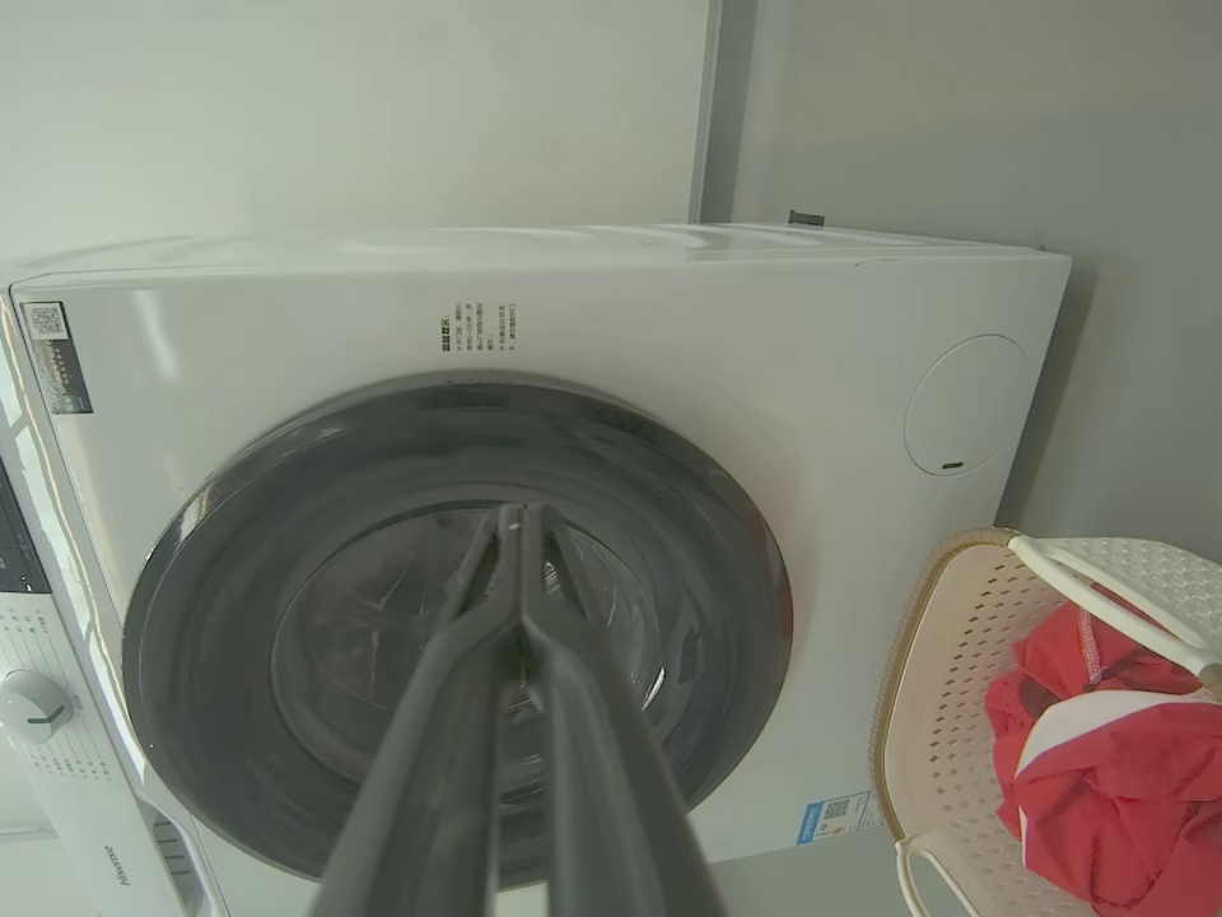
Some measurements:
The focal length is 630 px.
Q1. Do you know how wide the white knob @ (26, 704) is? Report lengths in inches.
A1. 2.3 inches

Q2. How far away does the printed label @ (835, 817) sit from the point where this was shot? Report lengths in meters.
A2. 0.669 meters

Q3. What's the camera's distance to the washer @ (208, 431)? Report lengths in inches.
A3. 16.0 inches

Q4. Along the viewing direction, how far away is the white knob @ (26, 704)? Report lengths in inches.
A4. 19.1 inches

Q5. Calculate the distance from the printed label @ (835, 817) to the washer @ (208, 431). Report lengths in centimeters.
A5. 70.8 centimeters

